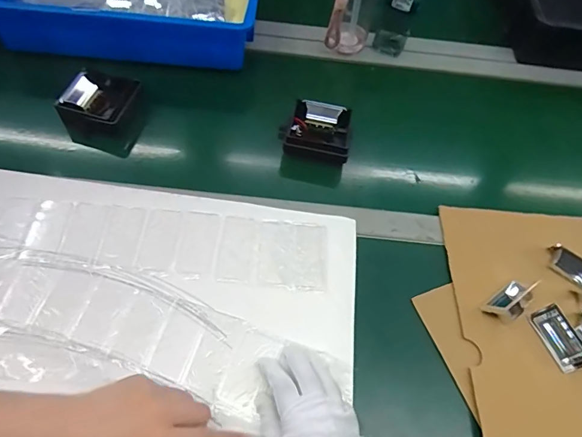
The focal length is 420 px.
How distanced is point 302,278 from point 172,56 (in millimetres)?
451

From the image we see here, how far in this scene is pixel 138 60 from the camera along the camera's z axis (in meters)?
0.702

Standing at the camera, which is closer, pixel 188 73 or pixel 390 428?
pixel 390 428

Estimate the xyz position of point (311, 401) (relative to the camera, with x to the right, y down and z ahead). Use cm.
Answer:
(1.8, 16.6, 39.8)

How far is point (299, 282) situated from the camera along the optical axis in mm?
502

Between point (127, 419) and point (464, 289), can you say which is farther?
point (464, 289)

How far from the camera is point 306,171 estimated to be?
0.640 meters

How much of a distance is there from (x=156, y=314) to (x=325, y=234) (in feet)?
0.727

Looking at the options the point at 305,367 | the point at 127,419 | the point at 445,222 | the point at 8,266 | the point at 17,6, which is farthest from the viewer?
the point at 17,6

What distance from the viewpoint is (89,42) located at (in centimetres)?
67.9

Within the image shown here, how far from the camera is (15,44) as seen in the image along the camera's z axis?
28.48 inches

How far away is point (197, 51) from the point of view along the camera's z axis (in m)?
0.666

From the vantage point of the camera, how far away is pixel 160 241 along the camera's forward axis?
1.706ft

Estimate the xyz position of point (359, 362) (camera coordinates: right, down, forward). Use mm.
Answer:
(73, 154, 467)

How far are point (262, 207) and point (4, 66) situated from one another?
61.8 centimetres

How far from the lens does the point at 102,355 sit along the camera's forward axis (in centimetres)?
45.3

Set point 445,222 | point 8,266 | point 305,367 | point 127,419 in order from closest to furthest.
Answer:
1. point 127,419
2. point 305,367
3. point 8,266
4. point 445,222

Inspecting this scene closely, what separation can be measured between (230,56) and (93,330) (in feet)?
1.478

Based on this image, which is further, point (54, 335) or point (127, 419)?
point (54, 335)

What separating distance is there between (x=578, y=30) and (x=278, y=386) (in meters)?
0.750

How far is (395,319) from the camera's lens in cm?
49.6

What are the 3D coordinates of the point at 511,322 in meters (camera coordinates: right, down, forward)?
(0.250, 0.117, 0.500)

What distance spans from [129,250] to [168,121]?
0.276m
